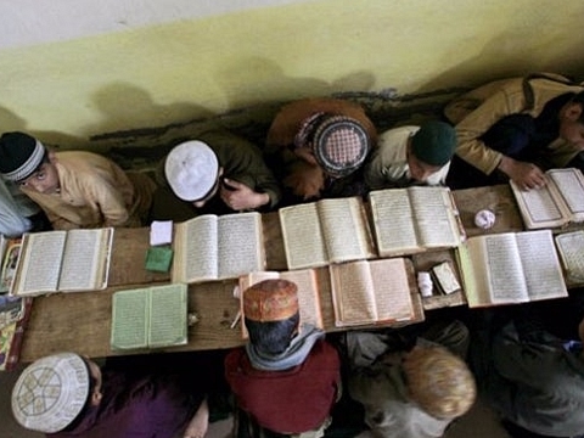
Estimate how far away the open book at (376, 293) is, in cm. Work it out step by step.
Edge pixels: (331, 294), (419, 294)
True span ≈ 34.5 cm
Span in pixels = 419 − 331 = 88 px
Focal length ≈ 430 px
Distance = focal length × true span / span in pixels = 430 × 34.5 / 88 = 168.6 cm
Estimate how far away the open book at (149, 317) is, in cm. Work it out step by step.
Edge pixels: (111, 318), (188, 318)
True span ≈ 30.5 cm
Span in pixels = 188 − 111 = 77 px
Distance = focal length × true span / span in pixels = 430 × 30.5 / 77 = 170.3 cm
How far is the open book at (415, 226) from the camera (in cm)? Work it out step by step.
Edge pixels: (372, 226), (458, 212)
True span ≈ 35.8 cm
Span in pixels = √((458 − 372)² + (226 − 212)²) = 87 px
Distance = focal length × true span / span in pixels = 430 × 35.8 / 87 = 176.9 cm
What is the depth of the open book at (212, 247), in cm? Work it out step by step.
Edge pixels: (173, 247), (264, 248)
True span ≈ 37.6 cm
Span in pixels = √((264 − 173)² + (248 − 247)²) = 91 px
Distance = focal length × true span / span in pixels = 430 × 37.6 / 91 = 177.7 cm
